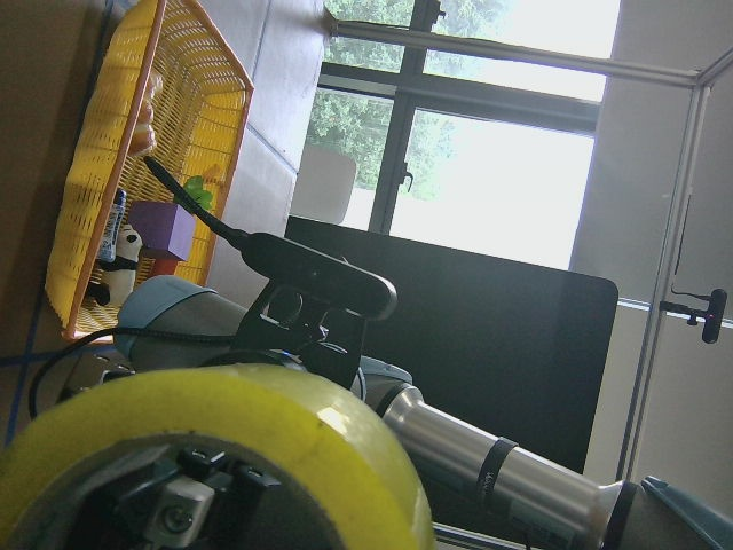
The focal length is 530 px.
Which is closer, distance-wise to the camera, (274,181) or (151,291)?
(151,291)

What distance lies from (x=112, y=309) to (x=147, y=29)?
0.318 metres

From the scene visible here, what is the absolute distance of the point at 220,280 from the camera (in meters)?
1.015

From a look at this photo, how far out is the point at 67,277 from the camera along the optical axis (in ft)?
1.706

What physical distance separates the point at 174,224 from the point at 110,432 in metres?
0.523

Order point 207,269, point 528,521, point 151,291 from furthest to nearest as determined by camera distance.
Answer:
point 207,269 → point 528,521 → point 151,291

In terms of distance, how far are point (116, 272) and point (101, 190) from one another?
4.06 inches

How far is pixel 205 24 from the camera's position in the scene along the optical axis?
2.104 feet

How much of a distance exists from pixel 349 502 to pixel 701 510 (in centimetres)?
53.7

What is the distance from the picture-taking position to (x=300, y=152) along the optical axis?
52.89 inches

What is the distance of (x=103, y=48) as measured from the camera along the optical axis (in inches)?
22.40

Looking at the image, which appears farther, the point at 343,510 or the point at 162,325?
the point at 162,325

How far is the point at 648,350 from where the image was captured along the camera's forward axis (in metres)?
1.201

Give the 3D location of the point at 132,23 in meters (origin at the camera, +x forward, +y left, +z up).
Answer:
(0.556, 0.246, 0.266)

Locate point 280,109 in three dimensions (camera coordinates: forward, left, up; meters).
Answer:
(1.140, 0.186, 0.361)

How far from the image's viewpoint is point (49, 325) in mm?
575

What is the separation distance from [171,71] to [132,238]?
244 millimetres

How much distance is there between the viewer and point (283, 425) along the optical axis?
0.168 meters

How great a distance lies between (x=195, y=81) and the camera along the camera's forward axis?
756mm

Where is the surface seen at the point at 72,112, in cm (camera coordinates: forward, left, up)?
(54.5, 30.2, 16.9)

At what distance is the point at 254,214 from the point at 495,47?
2.271ft

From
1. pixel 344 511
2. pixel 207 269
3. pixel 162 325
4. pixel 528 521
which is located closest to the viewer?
pixel 344 511

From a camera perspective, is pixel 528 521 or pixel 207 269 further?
pixel 207 269
